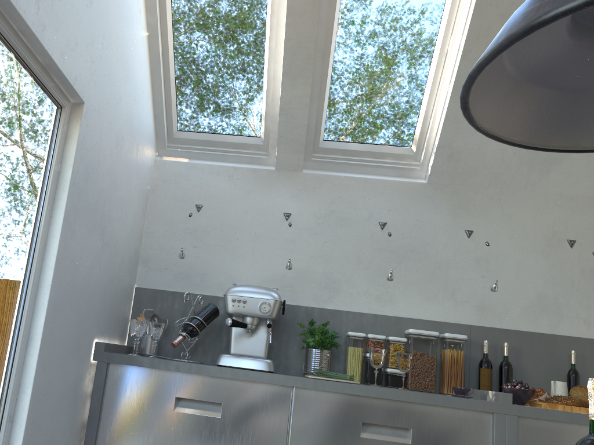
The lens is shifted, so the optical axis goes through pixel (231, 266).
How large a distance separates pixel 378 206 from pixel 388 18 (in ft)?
3.59

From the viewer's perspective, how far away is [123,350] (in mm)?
2965

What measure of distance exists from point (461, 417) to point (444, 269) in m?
1.01

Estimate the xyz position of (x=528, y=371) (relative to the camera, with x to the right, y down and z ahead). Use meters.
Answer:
(1.72, 0.62, 2.97)

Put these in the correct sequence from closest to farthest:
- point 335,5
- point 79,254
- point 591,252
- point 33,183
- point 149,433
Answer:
point 33,183
point 79,254
point 149,433
point 335,5
point 591,252

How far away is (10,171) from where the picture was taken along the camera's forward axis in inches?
72.9

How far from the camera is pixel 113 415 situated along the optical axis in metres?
2.59

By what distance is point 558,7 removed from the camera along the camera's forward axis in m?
0.58

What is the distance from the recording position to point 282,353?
3109 millimetres

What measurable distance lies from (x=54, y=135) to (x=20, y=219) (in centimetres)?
43

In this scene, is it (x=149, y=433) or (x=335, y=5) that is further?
(x=335, y=5)

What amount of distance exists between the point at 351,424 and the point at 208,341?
1037 millimetres

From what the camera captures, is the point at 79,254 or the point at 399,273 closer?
the point at 79,254

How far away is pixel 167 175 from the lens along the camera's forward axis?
341 centimetres

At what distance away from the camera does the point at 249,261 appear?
325 cm

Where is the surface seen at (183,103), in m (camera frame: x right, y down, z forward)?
(-0.33, -1.08, 3.37)

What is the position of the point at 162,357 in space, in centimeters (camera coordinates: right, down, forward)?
(-42, 53, 296)

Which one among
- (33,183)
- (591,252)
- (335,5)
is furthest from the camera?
(591,252)

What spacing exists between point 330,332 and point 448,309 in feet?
2.57

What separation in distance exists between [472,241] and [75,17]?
2537 mm

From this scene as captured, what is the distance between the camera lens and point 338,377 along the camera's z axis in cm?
268

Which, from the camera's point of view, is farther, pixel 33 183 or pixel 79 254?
pixel 79 254

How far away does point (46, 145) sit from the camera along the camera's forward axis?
2094 mm
